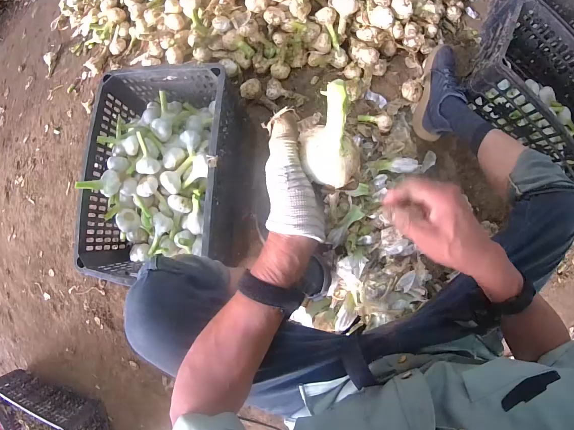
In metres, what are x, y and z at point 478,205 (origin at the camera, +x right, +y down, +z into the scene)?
(0.537, -0.010, 0.755)

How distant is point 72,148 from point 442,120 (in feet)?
3.45

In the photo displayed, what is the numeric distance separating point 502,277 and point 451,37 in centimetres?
82.4

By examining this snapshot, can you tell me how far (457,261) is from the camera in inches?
11.09

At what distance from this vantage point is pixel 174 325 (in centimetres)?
30.3

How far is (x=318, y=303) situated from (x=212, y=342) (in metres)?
0.45

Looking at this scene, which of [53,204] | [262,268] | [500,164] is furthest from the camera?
[53,204]

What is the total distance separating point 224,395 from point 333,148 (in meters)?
0.28

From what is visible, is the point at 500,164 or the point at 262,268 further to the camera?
the point at 500,164

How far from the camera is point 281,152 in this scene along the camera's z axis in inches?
11.08

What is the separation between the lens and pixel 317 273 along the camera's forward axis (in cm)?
64.2

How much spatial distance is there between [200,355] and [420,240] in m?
0.25

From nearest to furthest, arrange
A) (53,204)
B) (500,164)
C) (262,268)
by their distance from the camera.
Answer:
(262,268)
(500,164)
(53,204)

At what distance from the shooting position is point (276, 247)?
29.8 cm

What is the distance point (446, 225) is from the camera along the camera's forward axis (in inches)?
11.23

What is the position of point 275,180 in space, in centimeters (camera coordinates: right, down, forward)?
(-1.0, -3.2, 29.1)

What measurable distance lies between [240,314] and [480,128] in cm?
61.1

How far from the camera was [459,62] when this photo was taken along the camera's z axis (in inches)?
28.98

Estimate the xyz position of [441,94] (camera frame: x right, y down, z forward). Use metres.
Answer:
(0.381, -0.282, 0.647)

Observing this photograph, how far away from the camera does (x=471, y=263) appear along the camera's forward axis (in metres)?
0.28

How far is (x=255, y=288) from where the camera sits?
0.998 ft
